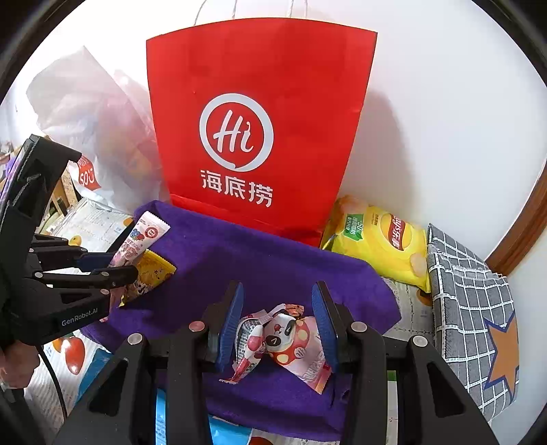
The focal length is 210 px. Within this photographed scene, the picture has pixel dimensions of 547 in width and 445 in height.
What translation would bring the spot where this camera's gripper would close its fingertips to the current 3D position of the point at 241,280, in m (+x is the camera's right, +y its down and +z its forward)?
(-0.046, 0.021, 0.120)

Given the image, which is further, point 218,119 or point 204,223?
point 204,223

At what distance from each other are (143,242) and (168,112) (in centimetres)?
14.5

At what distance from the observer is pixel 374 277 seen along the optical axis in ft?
0.757

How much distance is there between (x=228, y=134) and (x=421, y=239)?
0.311 metres

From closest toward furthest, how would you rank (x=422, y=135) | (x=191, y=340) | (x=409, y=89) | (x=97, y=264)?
(x=191, y=340)
(x=97, y=264)
(x=409, y=89)
(x=422, y=135)

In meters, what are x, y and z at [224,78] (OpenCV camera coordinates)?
(-0.048, -0.138, 0.147)

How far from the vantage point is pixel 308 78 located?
0.130 metres

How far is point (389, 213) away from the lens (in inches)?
11.84

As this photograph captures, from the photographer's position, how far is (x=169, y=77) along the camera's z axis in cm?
15.1

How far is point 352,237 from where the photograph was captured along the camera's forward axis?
0.261 m

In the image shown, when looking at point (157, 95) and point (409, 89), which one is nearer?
point (157, 95)

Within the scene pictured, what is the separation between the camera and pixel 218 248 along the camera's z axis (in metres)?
0.276

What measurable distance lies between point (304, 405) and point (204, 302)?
0.157 m

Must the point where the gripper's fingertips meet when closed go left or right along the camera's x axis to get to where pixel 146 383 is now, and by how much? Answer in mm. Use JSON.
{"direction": "left", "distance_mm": 48}

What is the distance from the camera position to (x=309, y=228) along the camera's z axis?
23.9cm

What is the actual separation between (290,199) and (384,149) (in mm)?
179

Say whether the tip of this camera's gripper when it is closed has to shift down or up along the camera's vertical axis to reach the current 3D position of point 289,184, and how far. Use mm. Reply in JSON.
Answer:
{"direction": "up", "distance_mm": 85}

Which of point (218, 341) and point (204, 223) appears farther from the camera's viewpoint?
point (204, 223)

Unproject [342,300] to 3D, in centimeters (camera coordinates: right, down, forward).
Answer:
(7.8, 8.0, 23.5)

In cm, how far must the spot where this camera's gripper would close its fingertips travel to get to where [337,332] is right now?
5.9

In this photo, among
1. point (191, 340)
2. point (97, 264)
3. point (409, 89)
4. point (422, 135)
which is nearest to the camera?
point (191, 340)

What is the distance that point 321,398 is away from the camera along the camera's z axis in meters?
0.157

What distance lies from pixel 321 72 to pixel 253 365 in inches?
9.19

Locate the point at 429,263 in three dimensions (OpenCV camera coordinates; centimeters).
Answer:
(21.7, 4.3, 24.2)

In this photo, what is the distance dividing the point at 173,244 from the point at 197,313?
0.366ft

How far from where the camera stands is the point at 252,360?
13.8 cm
